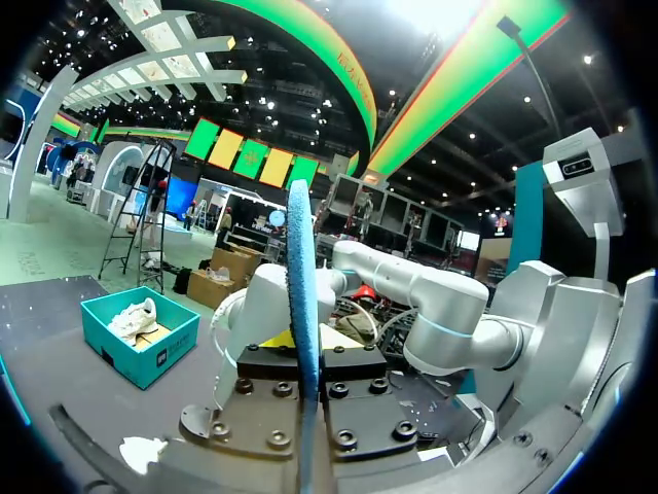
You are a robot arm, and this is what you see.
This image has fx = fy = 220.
Q1. Estimate depth: the surface at (x=316, y=138). Roughly is fine.
A1. 6.5 m

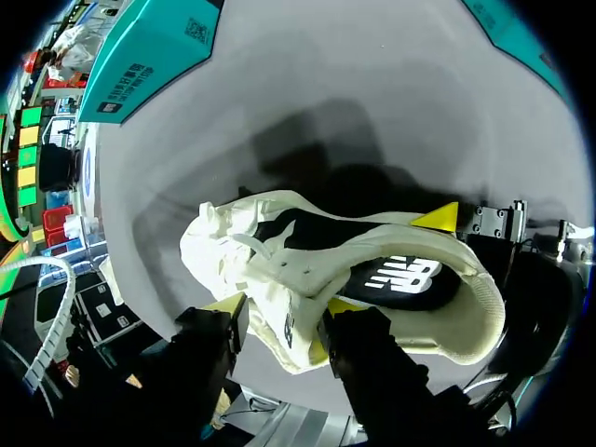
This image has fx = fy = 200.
Q2. Estimate depth: the surface at (x=176, y=276). Roughly is fine.
A2. 0.3 m

